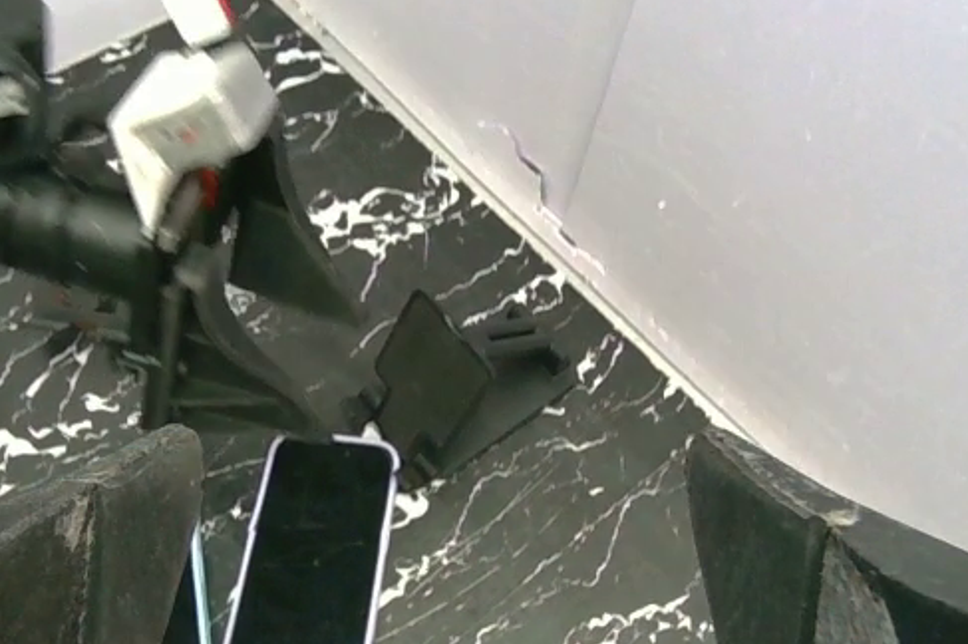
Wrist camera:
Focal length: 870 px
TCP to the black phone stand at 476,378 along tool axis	18.8 cm
